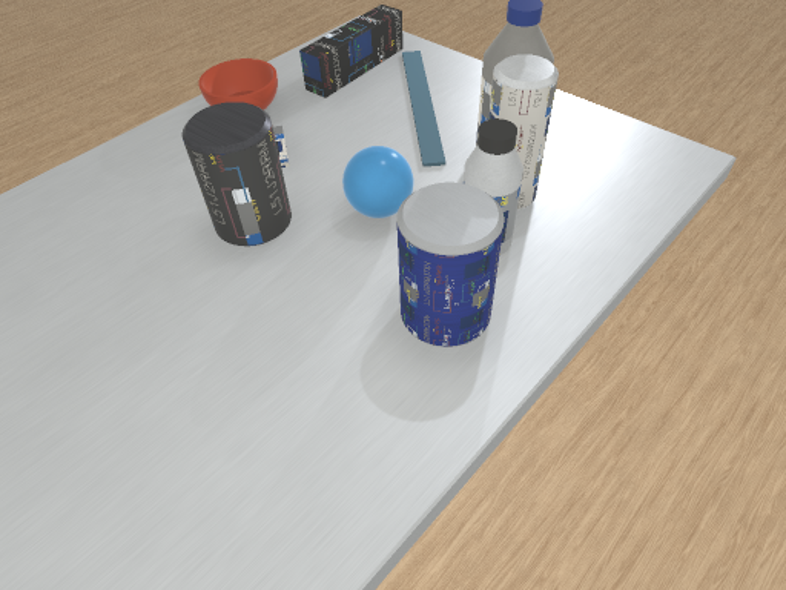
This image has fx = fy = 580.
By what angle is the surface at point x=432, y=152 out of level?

0°

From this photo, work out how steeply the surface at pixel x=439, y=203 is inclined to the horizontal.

0°

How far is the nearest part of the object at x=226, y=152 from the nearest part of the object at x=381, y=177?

5.3 cm

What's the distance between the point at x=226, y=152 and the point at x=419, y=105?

29.8 cm

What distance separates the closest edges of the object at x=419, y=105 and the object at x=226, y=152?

14.8 cm

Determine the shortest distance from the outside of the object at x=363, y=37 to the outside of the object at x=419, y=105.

0.9 cm

